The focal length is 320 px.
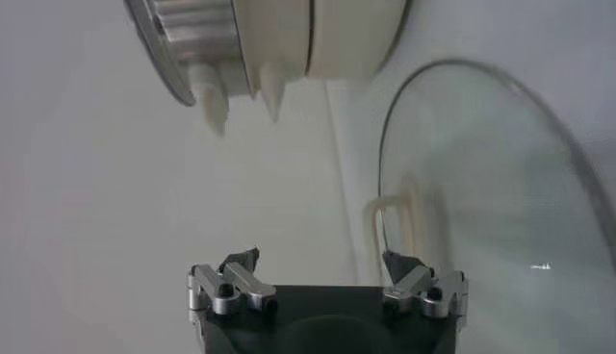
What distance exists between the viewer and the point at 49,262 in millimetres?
578

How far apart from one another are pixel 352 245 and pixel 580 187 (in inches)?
18.93

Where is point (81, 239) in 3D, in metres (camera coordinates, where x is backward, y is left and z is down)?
(-0.584, 0.425, 0.113)

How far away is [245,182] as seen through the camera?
610 mm

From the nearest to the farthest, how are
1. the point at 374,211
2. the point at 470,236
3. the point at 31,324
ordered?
the point at 470,236
the point at 374,211
the point at 31,324

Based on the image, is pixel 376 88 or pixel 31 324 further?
pixel 31 324

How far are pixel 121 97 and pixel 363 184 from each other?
0.480 meters

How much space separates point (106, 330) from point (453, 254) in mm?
626

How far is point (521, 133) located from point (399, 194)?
190 mm

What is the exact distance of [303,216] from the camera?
61.5 cm

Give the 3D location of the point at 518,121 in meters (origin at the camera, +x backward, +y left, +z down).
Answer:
(-0.189, -0.126, -0.034)

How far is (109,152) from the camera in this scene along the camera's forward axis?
1.941ft

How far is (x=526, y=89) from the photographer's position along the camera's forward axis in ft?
0.589

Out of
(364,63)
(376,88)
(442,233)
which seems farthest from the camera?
(376,88)

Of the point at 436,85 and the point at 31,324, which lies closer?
the point at 436,85

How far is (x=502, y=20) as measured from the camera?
18.6cm

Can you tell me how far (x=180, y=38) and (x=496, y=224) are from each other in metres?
0.270

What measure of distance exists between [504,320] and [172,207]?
0.547 m

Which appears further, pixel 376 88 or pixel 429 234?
pixel 376 88

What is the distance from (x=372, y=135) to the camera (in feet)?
1.385

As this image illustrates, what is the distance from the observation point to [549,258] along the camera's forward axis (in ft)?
0.610

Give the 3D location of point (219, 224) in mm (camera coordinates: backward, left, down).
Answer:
(-604, 171, 88)

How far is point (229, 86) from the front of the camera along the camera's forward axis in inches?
11.41
